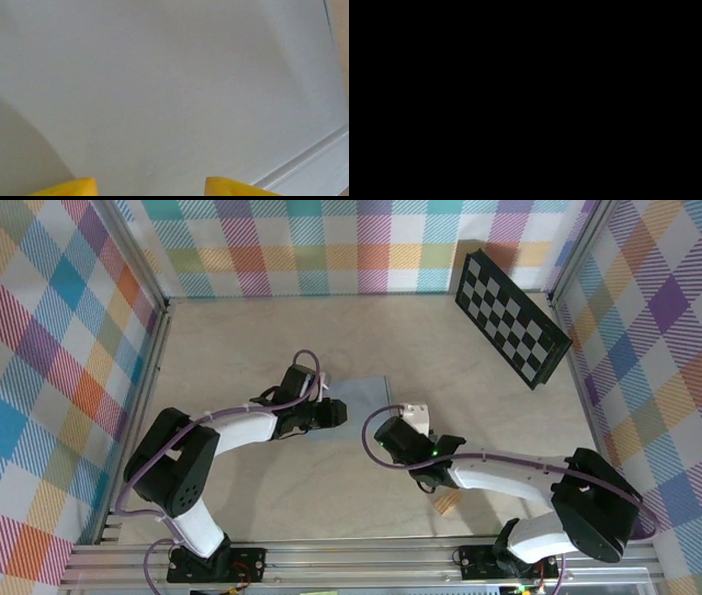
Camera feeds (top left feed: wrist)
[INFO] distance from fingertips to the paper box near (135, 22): 70 millimetres
